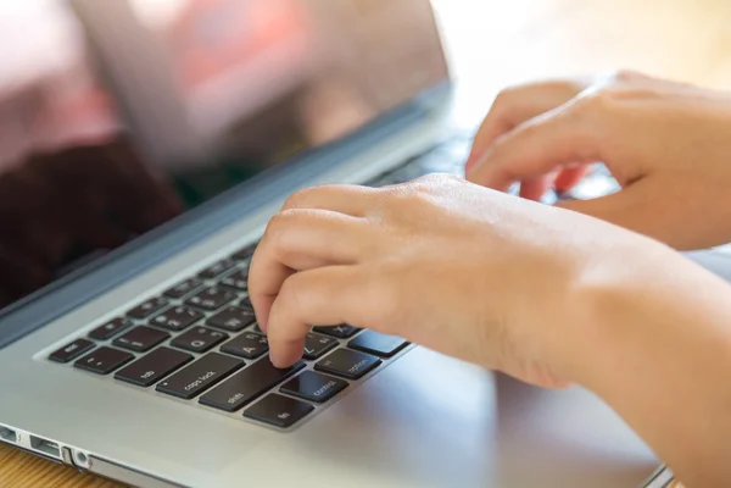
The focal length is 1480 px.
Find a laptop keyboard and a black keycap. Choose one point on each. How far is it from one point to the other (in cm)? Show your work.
Laptop keyboard: pixel (230, 339), depth ≈ 48.5 cm
Black keycap: pixel (247, 386), depth ≈ 45.4 cm
Offset in the image plane ≈ 1.5 cm
Depth offset = 48.5 - 45.4 = 3.1 cm
Distance = √(offset in the image plane² + depth offset²) = √(1.5² + 3.1²) = 3.4 cm
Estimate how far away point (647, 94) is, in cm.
52.2
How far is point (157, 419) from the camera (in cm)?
44.6
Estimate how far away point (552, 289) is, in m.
0.403
